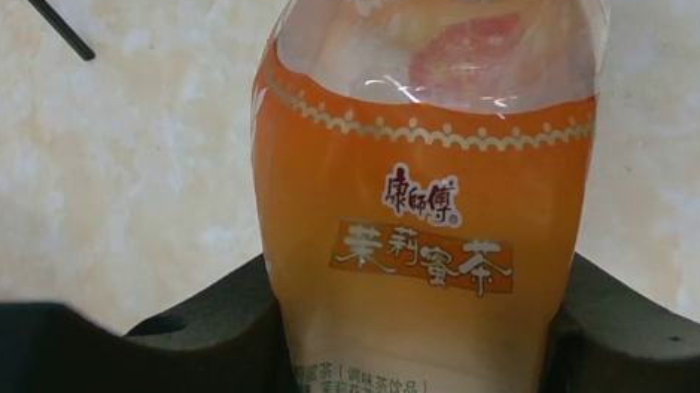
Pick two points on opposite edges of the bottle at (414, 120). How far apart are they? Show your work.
Physical size ≈ 4.7 cm
Edges: (252, 120), (593, 120)
Size in the image = 593 - 252 = 341 px
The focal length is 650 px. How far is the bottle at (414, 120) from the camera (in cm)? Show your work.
Depth = focal length · physical size / size in the image = 650 · 4.7 / 341 = 9.0 cm
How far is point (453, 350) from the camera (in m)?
0.080
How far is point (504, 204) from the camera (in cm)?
7.8
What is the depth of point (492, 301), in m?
0.079
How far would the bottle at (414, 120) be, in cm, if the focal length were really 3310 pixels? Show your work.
Depth = focal length · physical size / size in the image = 3310 · 4.7 / 341 = 45.6 cm
